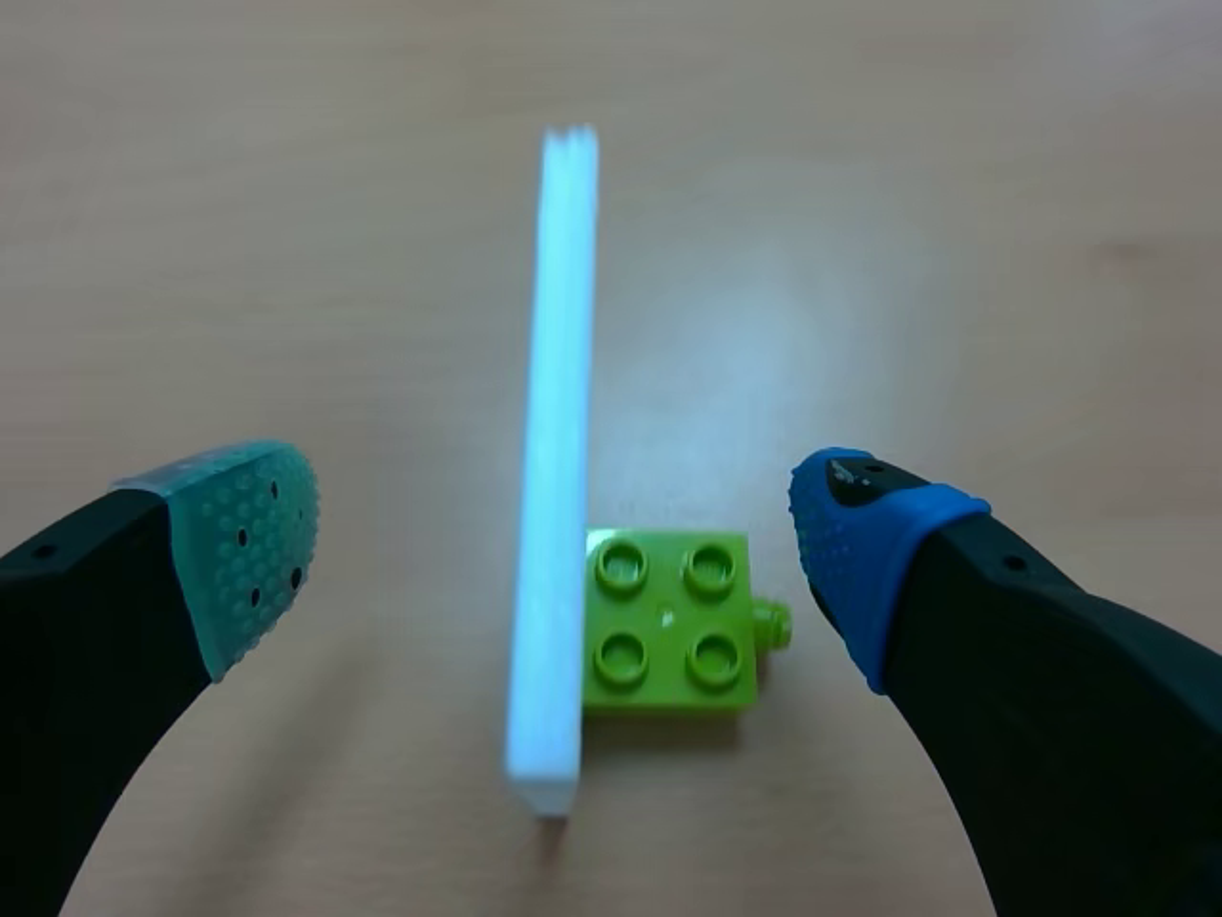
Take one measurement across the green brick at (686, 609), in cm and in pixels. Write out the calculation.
Physical span ≈ 3.4 cm
Opposite edges: (686, 530), (686, 711)
Span in the image = 711 - 530 = 181 px
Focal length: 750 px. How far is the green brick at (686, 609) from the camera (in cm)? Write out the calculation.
Distance from the camera = focal length · physical span / span in the image = 750 · 3.4 / 181 = 14.1 cm
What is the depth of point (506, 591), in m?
0.16
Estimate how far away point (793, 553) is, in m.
0.16
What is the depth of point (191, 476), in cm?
9.7
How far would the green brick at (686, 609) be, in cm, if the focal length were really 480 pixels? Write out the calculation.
Distance from the camera = focal length · physical span / span in the image = 480 · 3.4 / 181 = 9.0 cm
